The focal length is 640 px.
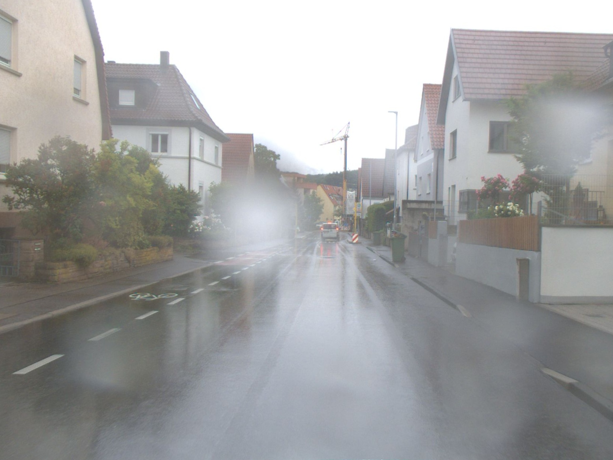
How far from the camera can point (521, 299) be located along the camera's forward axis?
12302 mm

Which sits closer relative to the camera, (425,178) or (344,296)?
(425,178)

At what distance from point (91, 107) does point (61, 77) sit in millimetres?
2529

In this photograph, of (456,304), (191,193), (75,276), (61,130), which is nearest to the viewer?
(456,304)

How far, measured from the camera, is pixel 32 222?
15714mm

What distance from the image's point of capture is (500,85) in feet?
91.9

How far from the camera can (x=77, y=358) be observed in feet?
54.1

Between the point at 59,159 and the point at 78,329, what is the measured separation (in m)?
4.24

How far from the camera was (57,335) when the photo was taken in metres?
16.4

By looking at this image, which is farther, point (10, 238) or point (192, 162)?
point (192, 162)

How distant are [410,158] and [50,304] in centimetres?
4784

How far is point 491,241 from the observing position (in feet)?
51.8

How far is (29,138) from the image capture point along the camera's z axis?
731 inches

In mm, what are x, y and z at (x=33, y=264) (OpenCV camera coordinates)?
(-6264, 763, 15019)

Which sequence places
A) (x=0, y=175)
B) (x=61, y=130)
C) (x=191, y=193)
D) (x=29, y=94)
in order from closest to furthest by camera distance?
(x=0, y=175) → (x=29, y=94) → (x=61, y=130) → (x=191, y=193)

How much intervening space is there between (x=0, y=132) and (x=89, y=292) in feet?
18.5

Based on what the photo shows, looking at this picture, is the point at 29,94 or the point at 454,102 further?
the point at 454,102

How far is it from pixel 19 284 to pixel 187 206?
21765 mm

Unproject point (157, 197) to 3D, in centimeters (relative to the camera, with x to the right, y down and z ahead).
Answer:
(-493, -105, 2140)

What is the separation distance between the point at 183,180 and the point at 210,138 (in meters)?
5.27

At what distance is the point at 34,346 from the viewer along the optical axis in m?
15.4

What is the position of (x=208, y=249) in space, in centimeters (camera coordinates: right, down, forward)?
(-549, 107, 3617)

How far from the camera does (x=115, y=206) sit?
58.0 feet
